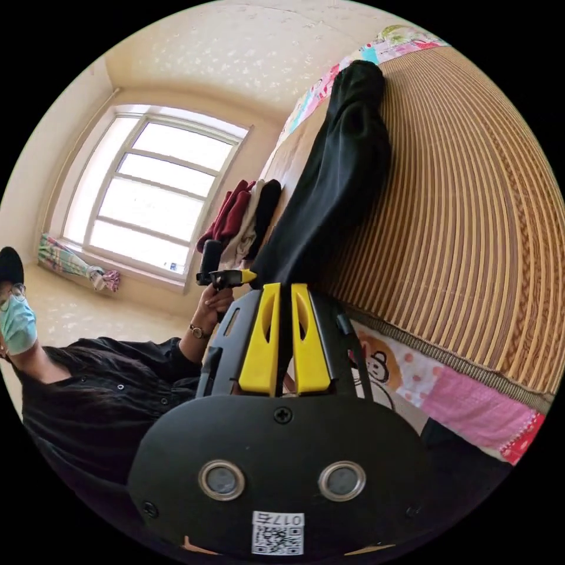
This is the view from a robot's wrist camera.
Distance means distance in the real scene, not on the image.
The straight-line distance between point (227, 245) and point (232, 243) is 2 cm.
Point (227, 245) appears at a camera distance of 50 cm.
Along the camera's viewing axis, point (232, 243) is 50 cm out.
